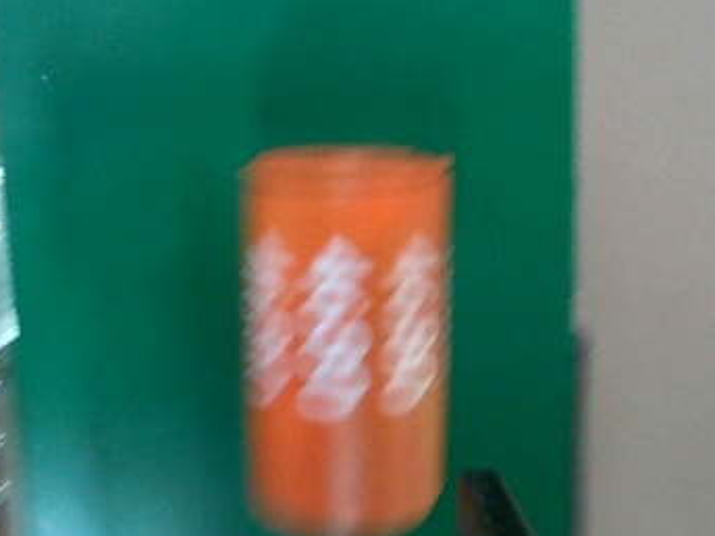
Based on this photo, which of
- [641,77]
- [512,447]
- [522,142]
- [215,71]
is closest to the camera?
[215,71]

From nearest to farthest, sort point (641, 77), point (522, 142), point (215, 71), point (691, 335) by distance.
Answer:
point (215, 71), point (522, 142), point (641, 77), point (691, 335)

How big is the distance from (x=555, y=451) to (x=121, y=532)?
0.121 metres

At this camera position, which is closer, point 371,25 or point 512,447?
point 371,25

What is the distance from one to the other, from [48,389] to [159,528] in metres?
0.049

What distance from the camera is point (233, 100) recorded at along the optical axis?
0.637 feet

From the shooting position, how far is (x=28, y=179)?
18.9 cm

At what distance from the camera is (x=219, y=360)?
0.210 metres

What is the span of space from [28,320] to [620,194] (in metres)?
0.209

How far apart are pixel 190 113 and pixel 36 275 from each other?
0.056 m

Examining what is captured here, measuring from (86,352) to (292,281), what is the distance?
0.228 ft

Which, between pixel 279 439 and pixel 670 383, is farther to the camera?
pixel 670 383

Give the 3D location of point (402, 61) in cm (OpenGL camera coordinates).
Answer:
(1.1, 5.2, -20.0)

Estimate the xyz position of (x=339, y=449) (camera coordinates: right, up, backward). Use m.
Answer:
(-0.004, -0.037, -0.172)

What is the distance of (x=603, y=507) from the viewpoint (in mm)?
328

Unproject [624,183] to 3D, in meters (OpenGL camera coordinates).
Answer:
(0.096, 0.031, -0.299)

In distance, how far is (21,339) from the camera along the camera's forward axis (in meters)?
0.198

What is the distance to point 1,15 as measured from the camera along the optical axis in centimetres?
17.8

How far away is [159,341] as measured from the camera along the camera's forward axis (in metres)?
0.206

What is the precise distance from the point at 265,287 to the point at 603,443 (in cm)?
19.8

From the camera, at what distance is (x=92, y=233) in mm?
195

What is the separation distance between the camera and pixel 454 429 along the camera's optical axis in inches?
9.00

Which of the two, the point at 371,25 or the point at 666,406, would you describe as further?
the point at 666,406
